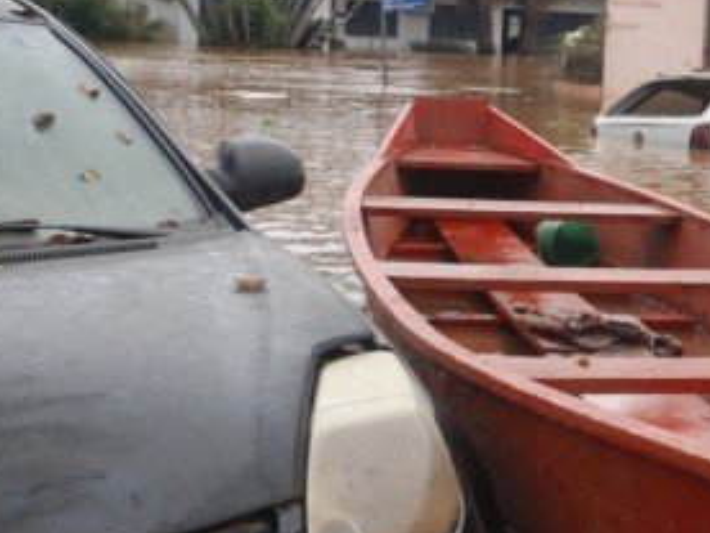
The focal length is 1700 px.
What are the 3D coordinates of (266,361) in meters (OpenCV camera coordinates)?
(-0.16, 0.18, 3.20)

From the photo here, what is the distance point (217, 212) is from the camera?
4.15 meters

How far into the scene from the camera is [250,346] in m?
3.25

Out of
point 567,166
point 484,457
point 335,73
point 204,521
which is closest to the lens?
point 204,521

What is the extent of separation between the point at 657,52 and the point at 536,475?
2321 centimetres

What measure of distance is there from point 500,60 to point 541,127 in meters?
25.9

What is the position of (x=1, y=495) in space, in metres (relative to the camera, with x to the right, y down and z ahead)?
(-0.56, 0.36, 2.80)

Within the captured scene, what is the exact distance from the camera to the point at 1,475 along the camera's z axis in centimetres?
284

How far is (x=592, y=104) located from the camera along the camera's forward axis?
27.0 m

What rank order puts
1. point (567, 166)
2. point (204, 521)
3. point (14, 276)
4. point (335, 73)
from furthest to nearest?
point (335, 73)
point (567, 166)
point (14, 276)
point (204, 521)

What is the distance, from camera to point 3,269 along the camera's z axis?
361 centimetres

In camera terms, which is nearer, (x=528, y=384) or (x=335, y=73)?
(x=528, y=384)

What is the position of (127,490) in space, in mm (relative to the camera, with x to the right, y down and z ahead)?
(-366, 365, 2843)

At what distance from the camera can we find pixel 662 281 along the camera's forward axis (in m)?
4.99

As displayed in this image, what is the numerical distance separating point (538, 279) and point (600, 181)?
8.93 ft

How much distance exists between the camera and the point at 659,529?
331 cm

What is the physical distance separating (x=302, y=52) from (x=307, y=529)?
45386 millimetres

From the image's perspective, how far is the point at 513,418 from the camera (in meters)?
3.89

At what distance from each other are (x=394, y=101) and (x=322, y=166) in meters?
10.5

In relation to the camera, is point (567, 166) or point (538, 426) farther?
point (567, 166)

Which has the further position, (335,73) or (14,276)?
(335,73)

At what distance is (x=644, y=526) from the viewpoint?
337cm

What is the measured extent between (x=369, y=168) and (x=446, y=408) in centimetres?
351
